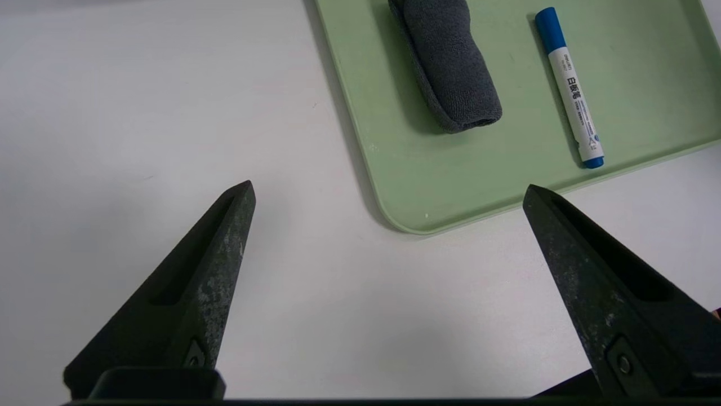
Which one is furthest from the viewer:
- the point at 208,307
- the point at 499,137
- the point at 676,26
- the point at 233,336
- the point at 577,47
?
the point at 676,26

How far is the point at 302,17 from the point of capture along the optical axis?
0.931ft

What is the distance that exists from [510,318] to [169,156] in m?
0.277

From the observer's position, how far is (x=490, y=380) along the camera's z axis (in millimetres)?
269

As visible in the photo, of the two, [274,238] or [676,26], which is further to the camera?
[676,26]

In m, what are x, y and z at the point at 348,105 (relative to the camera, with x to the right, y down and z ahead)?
(-0.008, -0.076, 0.275)

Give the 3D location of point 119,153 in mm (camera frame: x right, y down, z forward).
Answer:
(-161, -35, 242)

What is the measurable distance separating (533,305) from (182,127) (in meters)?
0.295

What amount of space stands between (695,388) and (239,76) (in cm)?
28.1

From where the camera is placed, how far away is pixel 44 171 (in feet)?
0.758

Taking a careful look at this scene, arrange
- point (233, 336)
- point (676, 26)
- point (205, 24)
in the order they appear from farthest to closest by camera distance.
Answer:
point (676, 26) → point (205, 24) → point (233, 336)

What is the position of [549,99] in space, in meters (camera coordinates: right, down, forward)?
(0.166, -0.093, 0.316)

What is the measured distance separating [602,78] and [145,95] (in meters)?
0.386

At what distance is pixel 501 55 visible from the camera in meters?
0.314

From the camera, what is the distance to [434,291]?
0.271 metres

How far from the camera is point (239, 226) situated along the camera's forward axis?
0.111 meters

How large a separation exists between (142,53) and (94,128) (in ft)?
0.203

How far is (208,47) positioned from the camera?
0.870 feet

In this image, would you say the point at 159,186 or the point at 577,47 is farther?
the point at 577,47

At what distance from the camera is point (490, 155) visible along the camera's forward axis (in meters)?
0.296

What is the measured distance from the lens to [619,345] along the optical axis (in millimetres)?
78

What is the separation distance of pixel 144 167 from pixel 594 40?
400mm

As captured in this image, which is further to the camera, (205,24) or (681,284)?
(681,284)
